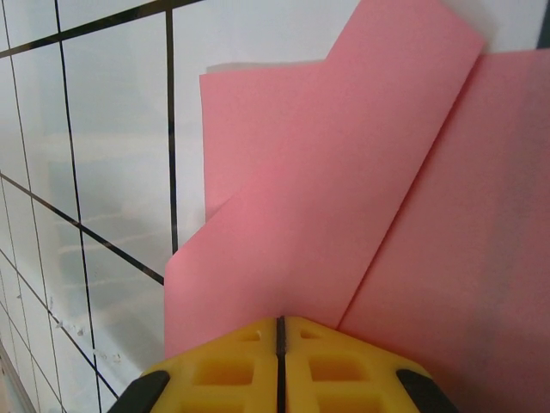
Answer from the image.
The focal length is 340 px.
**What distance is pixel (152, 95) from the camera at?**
0.120 metres

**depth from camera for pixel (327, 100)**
0.073 metres

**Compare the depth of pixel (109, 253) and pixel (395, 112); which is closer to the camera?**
pixel (395, 112)

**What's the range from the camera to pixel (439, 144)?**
0.060 metres

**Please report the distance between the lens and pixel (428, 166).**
0.062 metres

